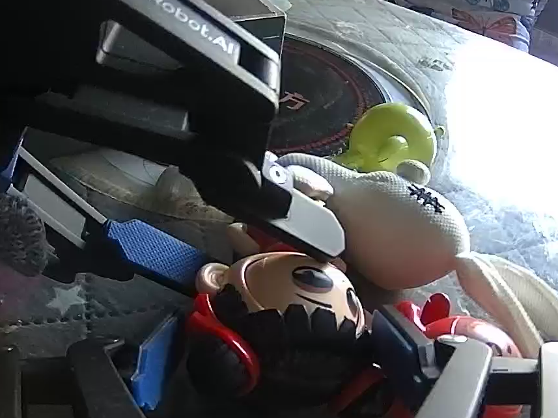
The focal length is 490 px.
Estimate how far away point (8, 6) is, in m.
0.09
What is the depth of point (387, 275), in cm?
20.3
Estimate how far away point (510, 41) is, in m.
1.39
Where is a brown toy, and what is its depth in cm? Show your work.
Pixel: (277, 323)
Endpoints: (189, 316), (364, 335)
Span in pixels = sqrt((364 - 189)**2 + (335 - 316)**2) = 176 px
Real span ~ 4.6 cm
Distance = focal length * real span / span in pixels = 490 * 4.6 / 176 = 12.8 cm
